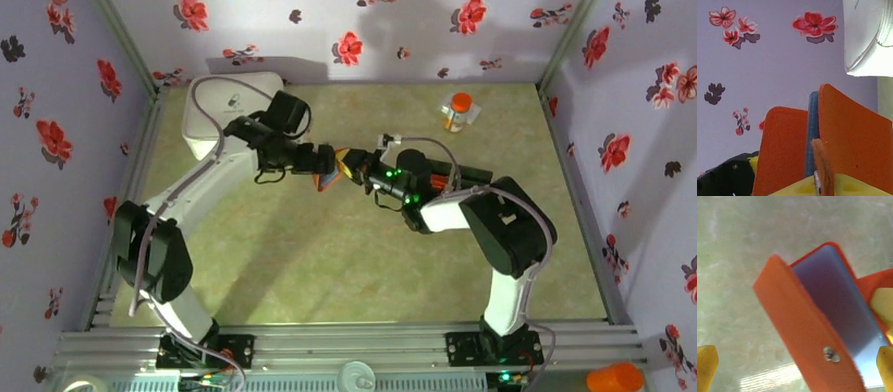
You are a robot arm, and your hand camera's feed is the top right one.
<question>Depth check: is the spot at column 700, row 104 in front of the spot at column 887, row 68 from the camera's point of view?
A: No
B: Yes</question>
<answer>A: No</answer>
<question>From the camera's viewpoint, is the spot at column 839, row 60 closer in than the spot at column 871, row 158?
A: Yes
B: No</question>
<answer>B: No</answer>
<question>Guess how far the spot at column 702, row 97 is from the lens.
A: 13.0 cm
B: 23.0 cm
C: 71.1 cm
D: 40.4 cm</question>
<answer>C: 71.1 cm</answer>
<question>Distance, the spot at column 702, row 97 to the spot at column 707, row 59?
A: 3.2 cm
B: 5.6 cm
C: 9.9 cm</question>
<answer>C: 9.9 cm</answer>
